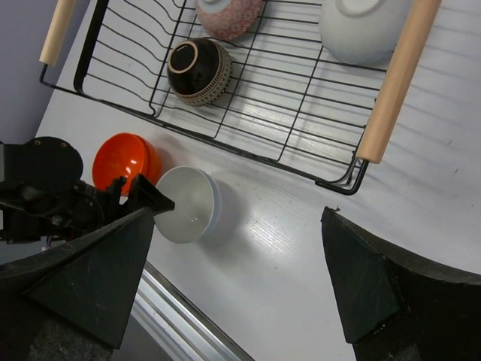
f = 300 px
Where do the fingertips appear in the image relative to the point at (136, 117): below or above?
Below.
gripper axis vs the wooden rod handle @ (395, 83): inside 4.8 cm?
No.
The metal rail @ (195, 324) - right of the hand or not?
No.
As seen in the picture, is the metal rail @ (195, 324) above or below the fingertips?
Below.
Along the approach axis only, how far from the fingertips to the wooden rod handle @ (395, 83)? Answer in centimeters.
10.8 cm.
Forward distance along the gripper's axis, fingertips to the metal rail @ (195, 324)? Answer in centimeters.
4.6 cm.
